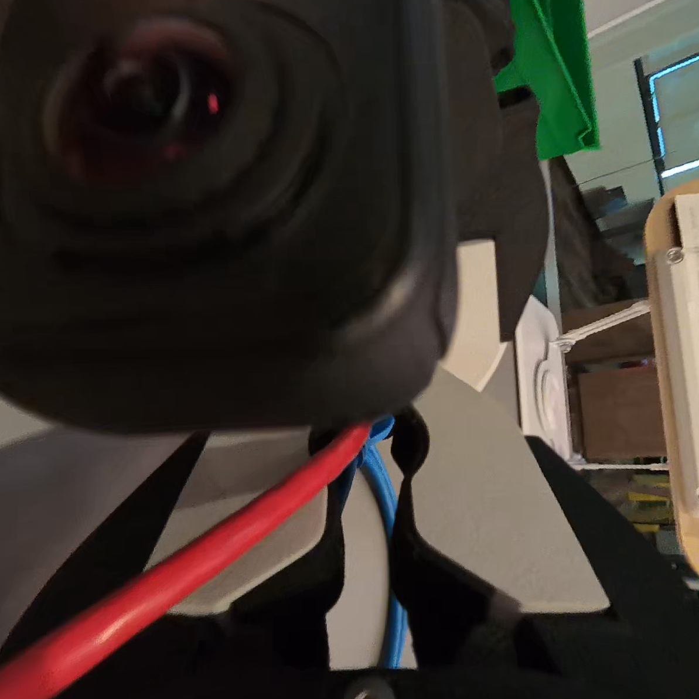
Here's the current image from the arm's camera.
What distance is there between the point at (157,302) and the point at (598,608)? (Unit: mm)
roughly 66 mm
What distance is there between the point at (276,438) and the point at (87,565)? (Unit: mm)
roughly 37 mm
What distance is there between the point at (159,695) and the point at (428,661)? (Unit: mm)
roughly 246 mm
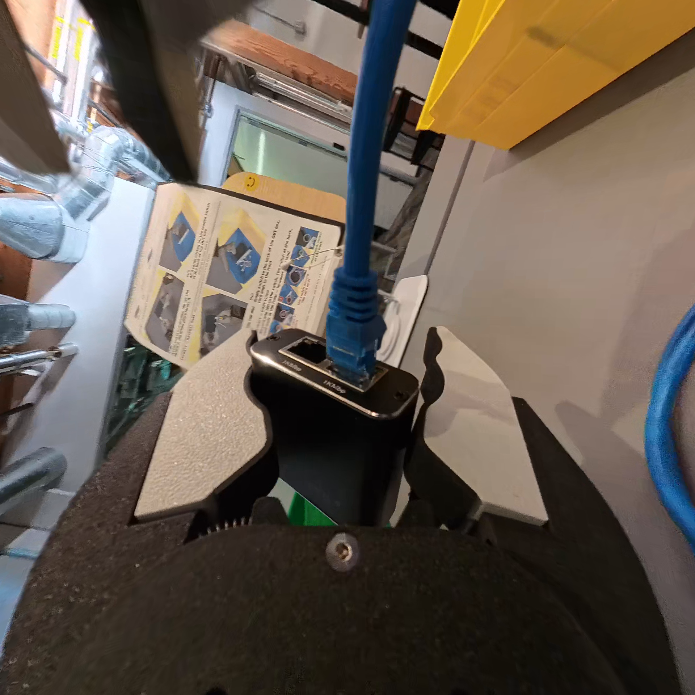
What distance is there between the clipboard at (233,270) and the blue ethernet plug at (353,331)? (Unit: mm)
roughly 432 mm
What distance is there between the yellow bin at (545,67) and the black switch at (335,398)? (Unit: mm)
roughly 281 mm
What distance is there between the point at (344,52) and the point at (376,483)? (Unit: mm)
roughly 5820 mm
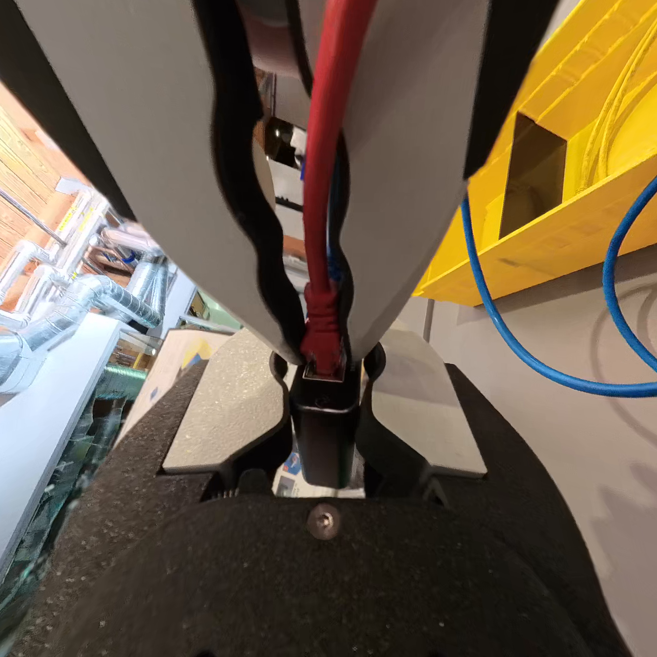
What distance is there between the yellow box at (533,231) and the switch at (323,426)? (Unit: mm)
roughly 251 mm
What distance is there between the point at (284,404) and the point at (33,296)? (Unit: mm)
roughly 3018 mm
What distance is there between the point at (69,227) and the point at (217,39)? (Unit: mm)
roughly 3460 mm
